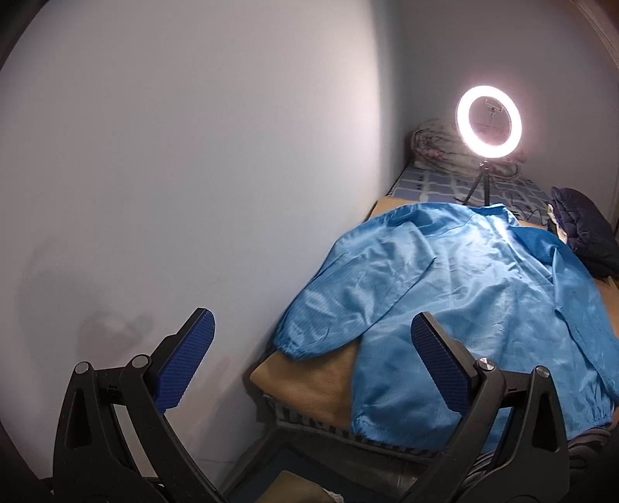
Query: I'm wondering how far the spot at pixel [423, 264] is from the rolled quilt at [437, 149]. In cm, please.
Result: 96.4
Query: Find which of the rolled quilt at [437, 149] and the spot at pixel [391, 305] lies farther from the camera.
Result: rolled quilt at [437, 149]
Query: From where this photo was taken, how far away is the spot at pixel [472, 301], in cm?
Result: 36.6
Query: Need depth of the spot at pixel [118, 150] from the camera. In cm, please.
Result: 13.1
